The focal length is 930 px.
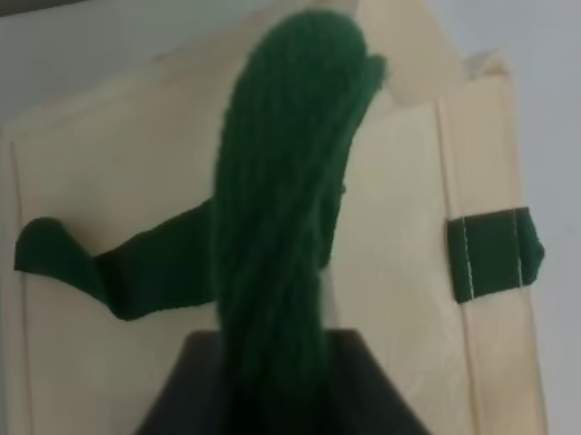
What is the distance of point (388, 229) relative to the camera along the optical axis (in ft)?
1.580

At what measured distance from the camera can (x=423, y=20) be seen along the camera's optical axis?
1.787 ft

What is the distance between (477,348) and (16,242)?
245 millimetres

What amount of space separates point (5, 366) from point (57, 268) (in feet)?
0.212

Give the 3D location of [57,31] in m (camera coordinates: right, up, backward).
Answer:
(-0.135, 0.107, -0.530)

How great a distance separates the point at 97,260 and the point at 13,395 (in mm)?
85

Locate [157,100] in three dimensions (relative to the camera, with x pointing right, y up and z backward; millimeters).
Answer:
(-69, 60, -477)

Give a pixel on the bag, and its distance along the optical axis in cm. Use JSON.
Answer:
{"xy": [408, 197], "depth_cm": 49.3}

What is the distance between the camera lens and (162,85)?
1.573 feet

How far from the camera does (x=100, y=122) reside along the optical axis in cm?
48.5

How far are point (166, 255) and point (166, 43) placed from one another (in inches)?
5.85

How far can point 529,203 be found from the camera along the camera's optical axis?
529 mm

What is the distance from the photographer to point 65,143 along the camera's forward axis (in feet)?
1.605

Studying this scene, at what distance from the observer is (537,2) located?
0.561 meters

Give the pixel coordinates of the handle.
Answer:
(285, 197)

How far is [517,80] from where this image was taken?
21.55 inches
